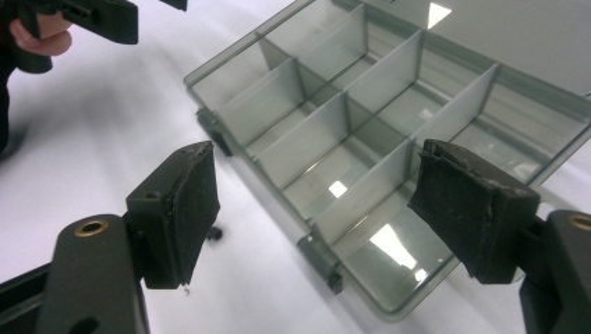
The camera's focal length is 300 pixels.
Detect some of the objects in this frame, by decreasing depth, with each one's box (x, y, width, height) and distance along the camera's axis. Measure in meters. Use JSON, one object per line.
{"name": "small black object", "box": [206, 227, 17, 14], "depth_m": 0.185}
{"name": "clear plastic compartment box", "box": [185, 0, 406, 321], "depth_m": 0.172}

